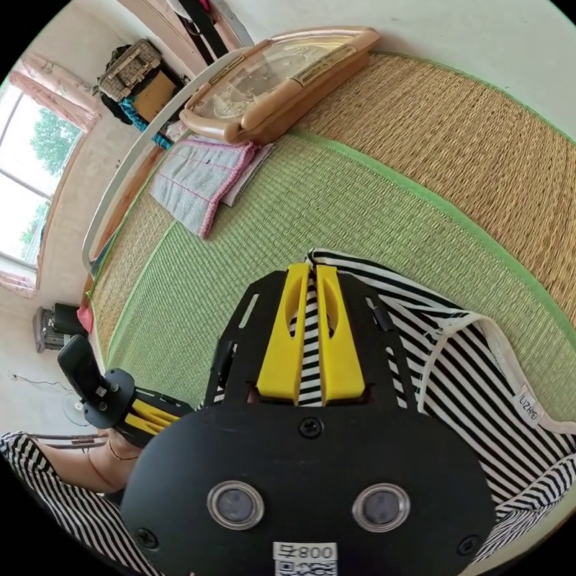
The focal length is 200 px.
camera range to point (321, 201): 23 cm
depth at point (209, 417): 5 cm
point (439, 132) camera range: 16 cm
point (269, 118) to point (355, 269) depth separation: 4 cm
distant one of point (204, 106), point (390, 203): point (204, 106)
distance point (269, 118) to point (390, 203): 21 cm
